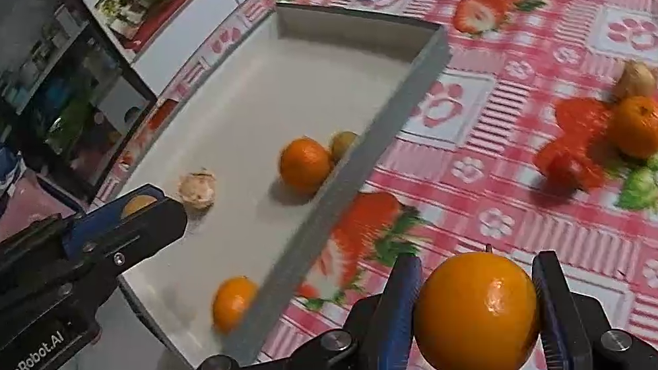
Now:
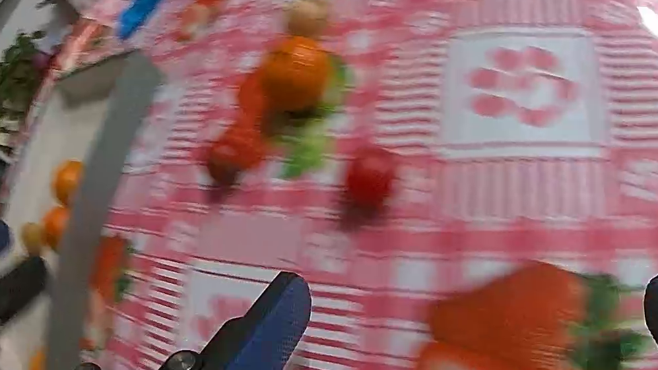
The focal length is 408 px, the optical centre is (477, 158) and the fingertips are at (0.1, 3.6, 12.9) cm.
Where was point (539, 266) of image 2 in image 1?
out of view
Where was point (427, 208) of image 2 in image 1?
out of view
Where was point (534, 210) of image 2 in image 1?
out of view
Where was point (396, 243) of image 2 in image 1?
out of view
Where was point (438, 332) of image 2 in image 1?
out of view
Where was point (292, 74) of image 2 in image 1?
[652, 130]
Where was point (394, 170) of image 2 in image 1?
out of view
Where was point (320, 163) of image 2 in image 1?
[651, 204]
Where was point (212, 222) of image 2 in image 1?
[539, 222]
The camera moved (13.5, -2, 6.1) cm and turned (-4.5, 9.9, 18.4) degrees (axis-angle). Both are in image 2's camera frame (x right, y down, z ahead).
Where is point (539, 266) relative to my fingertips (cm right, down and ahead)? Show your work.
Match in image 1: out of view, so can't triangulate
Estimated depth: about 14.1 cm
Right of the camera = (x - centre x) * depth / focal length = (539 - 477) * 14.1 / 408 = 2.1 cm
Down from the camera = (y - centre y) * depth / focal length = (266 - 158) * 14.1 / 408 = 3.7 cm
Offset = (right, down, depth) - fingertips = (2.1, 3.7, 14.1) - (0.1, 3.6, 12.9) = (2.0, 0.1, 1.2) cm
Between the fingers? maybe
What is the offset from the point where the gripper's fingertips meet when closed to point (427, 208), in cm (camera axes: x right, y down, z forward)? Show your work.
Match in image 1: out of view, so can't triangulate
Estimated depth: about 15.8 cm
Right of the camera = (x - centre x) * depth / focal length = (427 - 477) * 15.8 / 408 = -1.9 cm
Down from the camera = (y - centre y) * depth / focal length = (208 - 158) * 15.8 / 408 = 1.9 cm
Offset = (right, down, depth) - fingertips = (-1.9, 1.9, 15.8) - (0.1, 3.6, 12.9) = (-2.0, -1.7, 2.9) cm
Between the fingers? no
